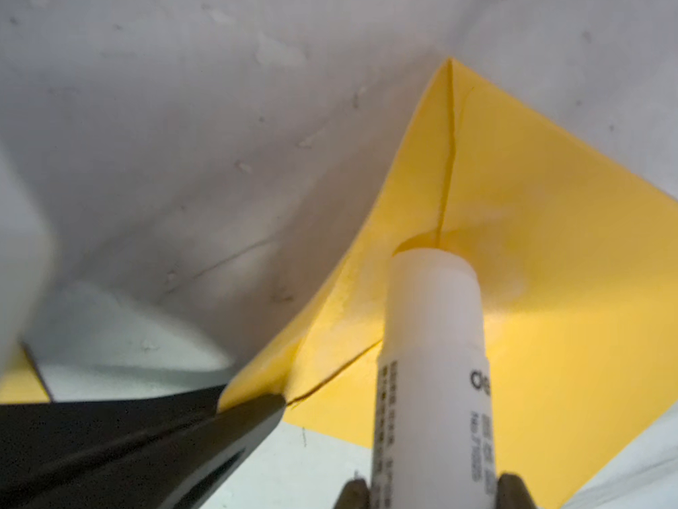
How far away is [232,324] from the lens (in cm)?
13.2

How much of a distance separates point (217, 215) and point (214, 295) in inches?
0.91

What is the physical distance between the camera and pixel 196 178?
4.35 inches

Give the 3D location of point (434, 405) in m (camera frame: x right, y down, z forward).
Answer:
(0.019, 0.027, 0.085)

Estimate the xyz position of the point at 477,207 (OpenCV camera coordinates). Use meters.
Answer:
(0.033, -0.010, 0.103)

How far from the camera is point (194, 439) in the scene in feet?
0.373

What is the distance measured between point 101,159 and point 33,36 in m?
0.024

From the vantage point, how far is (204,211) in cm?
11.5

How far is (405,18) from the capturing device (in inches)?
3.37

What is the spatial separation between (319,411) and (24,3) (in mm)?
114

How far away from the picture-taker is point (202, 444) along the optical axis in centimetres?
11.4

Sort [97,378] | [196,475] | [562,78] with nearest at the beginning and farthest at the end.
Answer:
1. [562,78]
2. [196,475]
3. [97,378]

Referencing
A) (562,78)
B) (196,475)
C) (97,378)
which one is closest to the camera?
(562,78)

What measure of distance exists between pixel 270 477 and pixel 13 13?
13.8 cm

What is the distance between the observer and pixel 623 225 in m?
0.098

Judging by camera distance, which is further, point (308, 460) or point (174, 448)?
point (308, 460)

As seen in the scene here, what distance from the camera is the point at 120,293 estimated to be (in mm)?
131

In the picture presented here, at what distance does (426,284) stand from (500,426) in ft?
0.224

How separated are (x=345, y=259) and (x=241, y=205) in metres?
0.027

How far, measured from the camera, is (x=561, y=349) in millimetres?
121

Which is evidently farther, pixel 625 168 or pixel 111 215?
pixel 111 215

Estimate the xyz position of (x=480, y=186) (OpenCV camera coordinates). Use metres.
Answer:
(0.033, -0.015, 0.100)
